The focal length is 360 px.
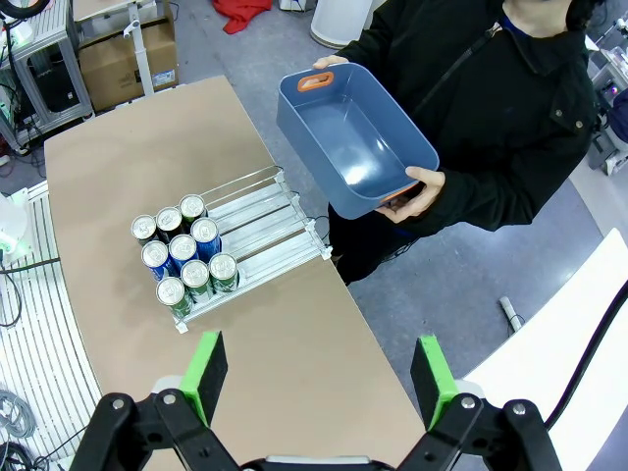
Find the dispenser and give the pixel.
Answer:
[263,221]

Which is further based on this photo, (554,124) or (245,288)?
(245,288)

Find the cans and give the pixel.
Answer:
(182, 257)

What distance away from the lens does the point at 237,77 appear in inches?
84.11

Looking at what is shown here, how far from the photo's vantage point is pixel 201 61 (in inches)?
84.27

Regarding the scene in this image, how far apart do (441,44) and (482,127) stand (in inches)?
6.82

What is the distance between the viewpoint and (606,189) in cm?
259.7

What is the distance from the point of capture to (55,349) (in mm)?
719

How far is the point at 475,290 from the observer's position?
1.900 metres

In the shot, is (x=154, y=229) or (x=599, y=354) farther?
(x=599, y=354)

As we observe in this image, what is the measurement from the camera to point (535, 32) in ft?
1.432

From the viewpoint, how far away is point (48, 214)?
33.12 inches

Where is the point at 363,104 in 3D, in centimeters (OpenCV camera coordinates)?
(10.5, -29.0, 68.1)

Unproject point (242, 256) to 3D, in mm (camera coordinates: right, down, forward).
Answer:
(-156, 25, 778)

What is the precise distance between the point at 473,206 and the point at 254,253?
1.558ft

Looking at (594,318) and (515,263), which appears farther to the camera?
(515,263)

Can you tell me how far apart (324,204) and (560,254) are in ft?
5.958

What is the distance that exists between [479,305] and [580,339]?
3.272 feet

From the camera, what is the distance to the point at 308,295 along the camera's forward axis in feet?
2.546
